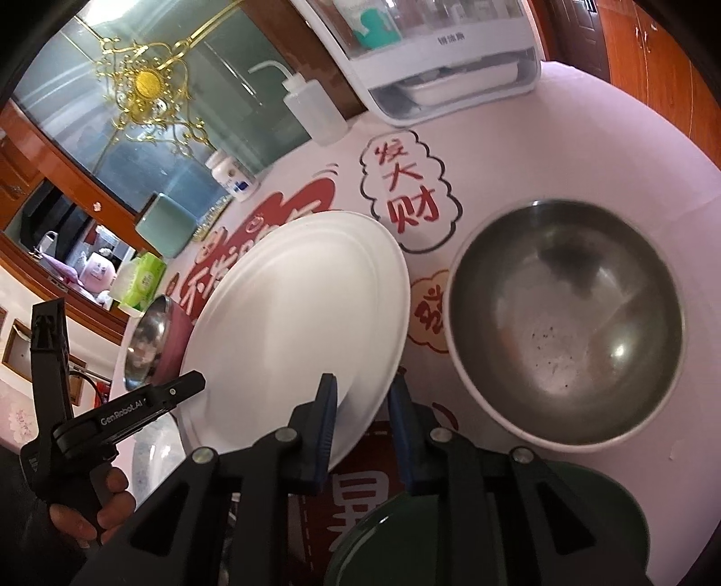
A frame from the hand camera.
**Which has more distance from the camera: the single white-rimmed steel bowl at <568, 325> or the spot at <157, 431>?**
The spot at <157, 431>.

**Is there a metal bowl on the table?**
Yes, there is a metal bowl on the table.

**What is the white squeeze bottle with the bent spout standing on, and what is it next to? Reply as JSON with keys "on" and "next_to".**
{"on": "table", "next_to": "white container with a clear front"}

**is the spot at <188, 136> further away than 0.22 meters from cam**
Yes.

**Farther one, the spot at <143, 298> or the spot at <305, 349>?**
The spot at <143, 298>.

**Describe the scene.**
A black gripper is at a table with a pale pink cover printed with red Chinese characters and drawings. A large white plate is tilted up by the gripper's jaws, with metal bowls and a dark green dish nearby. Bottles, a tissue pack and a clear-fronted container stand farther back, near a glass panel with gold decoration.

